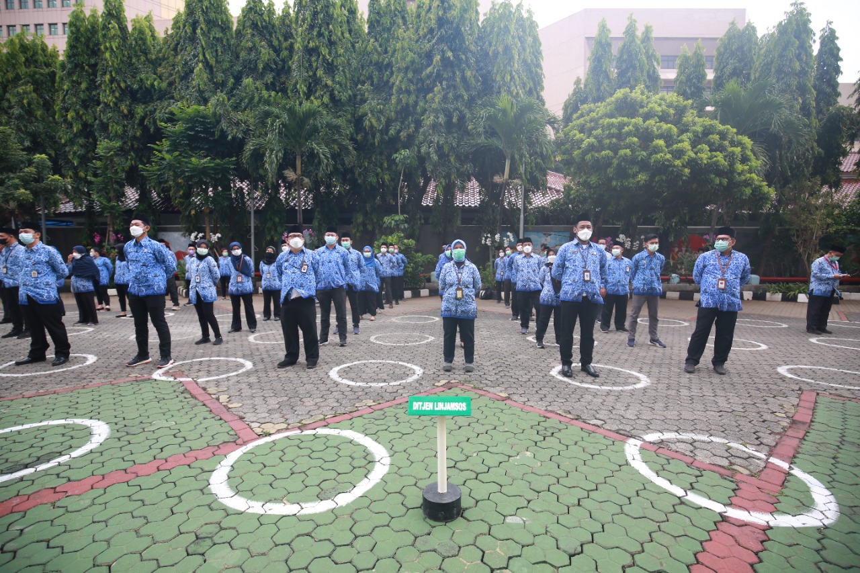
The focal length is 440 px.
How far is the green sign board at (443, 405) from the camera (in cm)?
268.4
